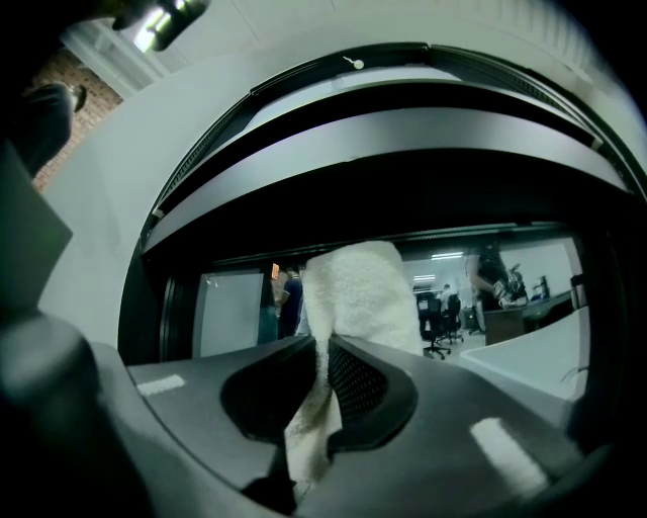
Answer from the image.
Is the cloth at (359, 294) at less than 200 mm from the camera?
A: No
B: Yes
B
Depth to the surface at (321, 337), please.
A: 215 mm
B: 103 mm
B
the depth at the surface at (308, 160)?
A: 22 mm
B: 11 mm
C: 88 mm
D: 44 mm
C
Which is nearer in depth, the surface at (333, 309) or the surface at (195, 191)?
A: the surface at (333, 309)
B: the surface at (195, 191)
A
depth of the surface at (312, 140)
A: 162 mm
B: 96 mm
B
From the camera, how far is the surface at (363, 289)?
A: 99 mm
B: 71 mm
A
